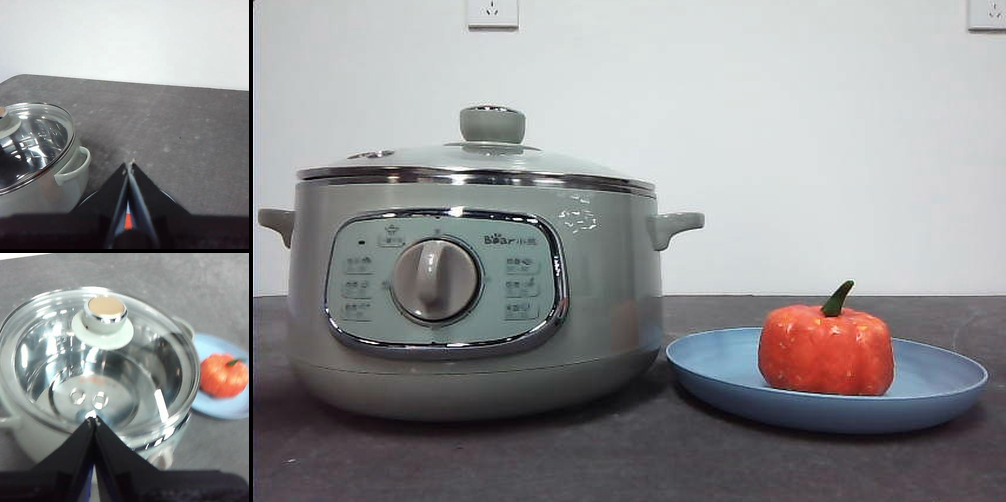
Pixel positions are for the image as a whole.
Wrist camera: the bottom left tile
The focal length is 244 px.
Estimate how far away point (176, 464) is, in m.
0.356
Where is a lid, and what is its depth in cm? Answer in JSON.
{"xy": [103, 326], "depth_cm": 24.6}
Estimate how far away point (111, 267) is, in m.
0.716
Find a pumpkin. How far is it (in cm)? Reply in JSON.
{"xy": [224, 375], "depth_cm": 39.2}
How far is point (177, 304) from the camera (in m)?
0.618
